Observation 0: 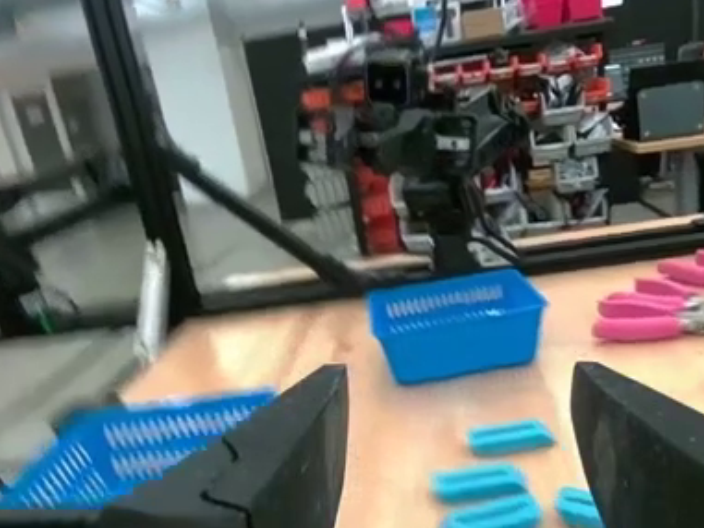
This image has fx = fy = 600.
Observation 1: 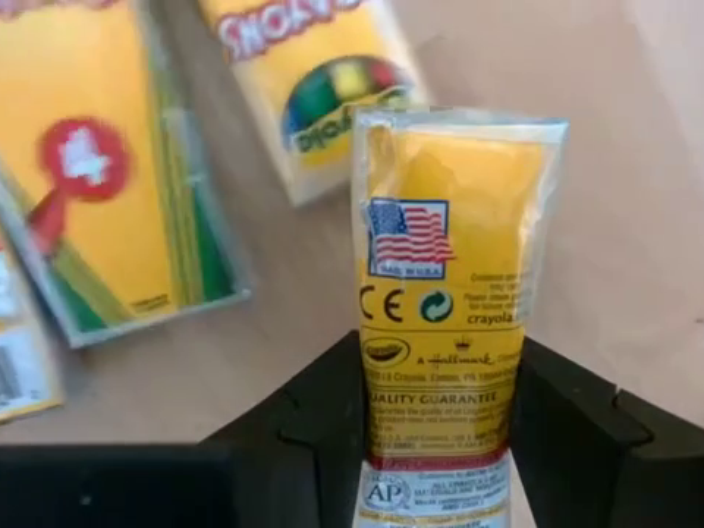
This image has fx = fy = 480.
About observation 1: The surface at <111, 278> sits 9 cm from the camera.
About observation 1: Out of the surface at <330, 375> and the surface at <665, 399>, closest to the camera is the surface at <330, 375>.
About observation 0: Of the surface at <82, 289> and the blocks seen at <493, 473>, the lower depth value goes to the blocks seen at <493, 473>.
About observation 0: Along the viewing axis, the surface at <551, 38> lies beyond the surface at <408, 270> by 134 cm.
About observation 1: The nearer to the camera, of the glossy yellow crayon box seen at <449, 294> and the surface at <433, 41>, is the glossy yellow crayon box seen at <449, 294>.
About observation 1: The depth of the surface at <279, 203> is 11 cm.
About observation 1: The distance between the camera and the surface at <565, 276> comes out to 12 cm.
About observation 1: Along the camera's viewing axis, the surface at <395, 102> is 10 cm out.
